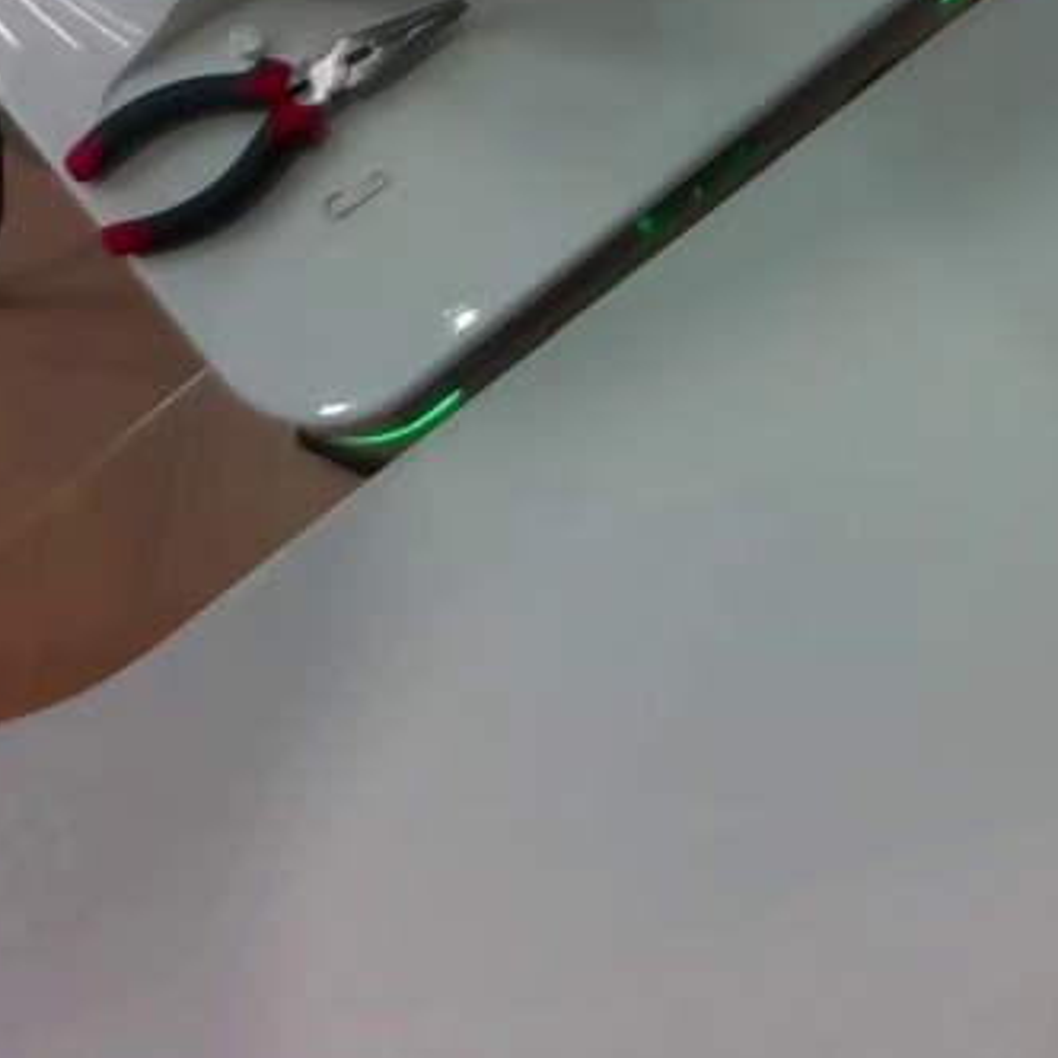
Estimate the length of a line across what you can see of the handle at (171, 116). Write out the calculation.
True span ≈ 9.0 cm
Edges: (66, 160), (290, 67)
Span in the image = √((290 - 66)² + (160 - 67)²) = 243 px
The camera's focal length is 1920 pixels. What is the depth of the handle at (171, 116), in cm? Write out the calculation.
Depth = focal length · true span / span in the image = 1920 · 9.0 / 243 = 71.1 cm
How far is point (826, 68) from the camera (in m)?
0.73
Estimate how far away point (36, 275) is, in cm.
100.6
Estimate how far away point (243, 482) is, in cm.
100.2
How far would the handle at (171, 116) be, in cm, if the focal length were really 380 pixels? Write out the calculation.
Depth = focal length · true span / span in the image = 380 · 9.0 / 243 = 14.1 cm
